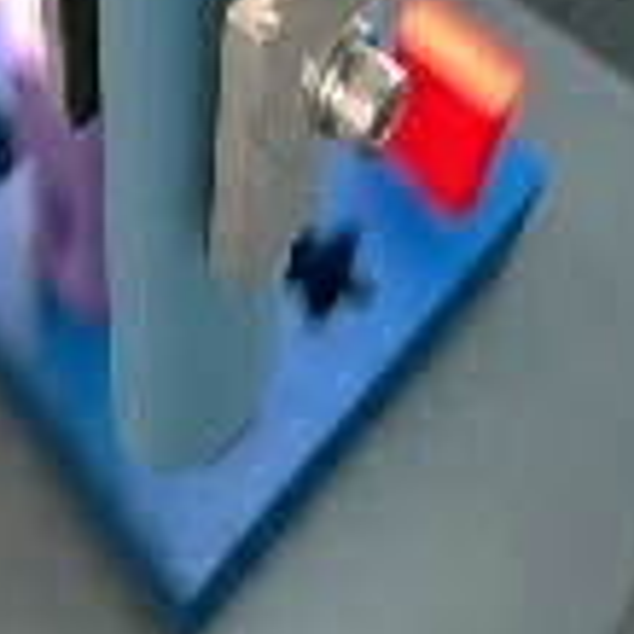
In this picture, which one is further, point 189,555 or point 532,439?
point 532,439

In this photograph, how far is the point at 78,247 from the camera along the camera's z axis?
331 millimetres

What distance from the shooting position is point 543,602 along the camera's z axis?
403mm

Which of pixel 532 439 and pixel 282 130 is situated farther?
pixel 532 439

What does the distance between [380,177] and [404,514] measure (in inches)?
4.41

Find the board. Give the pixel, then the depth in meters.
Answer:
(410,293), 0.394 meters

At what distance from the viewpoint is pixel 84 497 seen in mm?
362

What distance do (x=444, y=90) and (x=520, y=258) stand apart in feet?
0.378

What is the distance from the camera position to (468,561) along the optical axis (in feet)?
1.322

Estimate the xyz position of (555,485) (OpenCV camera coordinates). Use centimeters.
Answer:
(10.3, 5.6, 42.8)

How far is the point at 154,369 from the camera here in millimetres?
174

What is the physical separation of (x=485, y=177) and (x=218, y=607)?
0.582 ft

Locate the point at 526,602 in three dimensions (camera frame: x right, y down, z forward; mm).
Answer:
(85, 89, 401)

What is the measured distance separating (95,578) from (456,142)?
0.202m

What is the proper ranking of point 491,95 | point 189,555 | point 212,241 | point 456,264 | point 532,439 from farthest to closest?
point 532,439 → point 456,264 → point 491,95 → point 189,555 → point 212,241

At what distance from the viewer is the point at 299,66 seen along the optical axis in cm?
11.1

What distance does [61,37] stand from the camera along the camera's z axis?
142 millimetres

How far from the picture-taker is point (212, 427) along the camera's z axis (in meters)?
0.189
